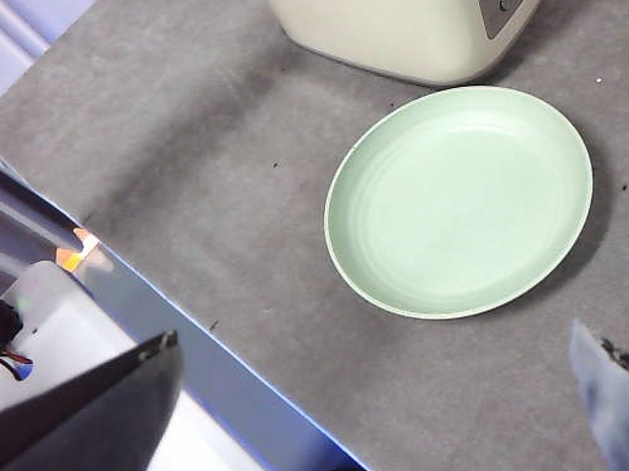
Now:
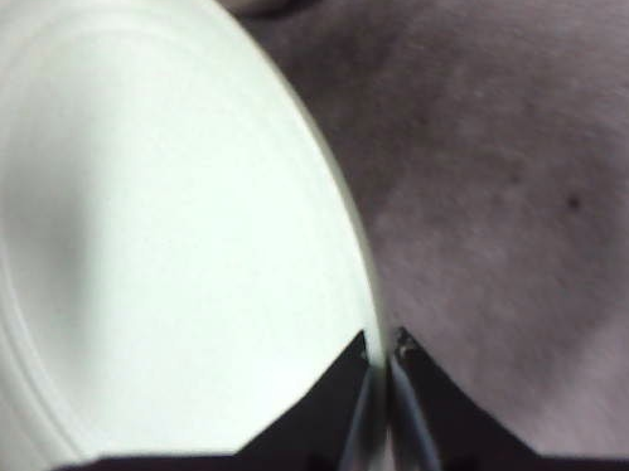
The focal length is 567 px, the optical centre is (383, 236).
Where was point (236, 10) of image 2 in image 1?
[447, 83]
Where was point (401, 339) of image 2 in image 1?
on the gripper
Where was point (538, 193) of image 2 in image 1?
[605, 181]
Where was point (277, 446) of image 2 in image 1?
on the gripper
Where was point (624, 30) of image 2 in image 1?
out of view
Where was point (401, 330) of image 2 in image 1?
on the gripper
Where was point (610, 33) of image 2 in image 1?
out of view
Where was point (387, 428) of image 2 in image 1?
on the gripper
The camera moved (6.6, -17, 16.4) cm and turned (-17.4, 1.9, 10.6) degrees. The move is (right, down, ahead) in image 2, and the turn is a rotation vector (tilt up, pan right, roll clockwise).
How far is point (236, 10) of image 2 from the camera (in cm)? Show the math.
Same point in image 1: (447, 83)
Lens distortion: small
With the camera's turn undone = (447, 83) rotated by (17.4, -1.9, -10.6) degrees = (385, -133)
Shift in x = 385 - 236 = 149 px
Pixels from centre = 385 - 383 = 2 px
Depth = (focal length × move right - pixels from centre × move ahead) / shift = (567 × 6.6 - 2 × 16.4) / 149 = (3742.2 - 32.8) / 149 = 3709.4 / 149 = 24.9 cm
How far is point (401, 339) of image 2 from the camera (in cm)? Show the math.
Same point in image 1: it moves with the camera, so can't triangulate
Depth by eye ≈ 12.5 cm
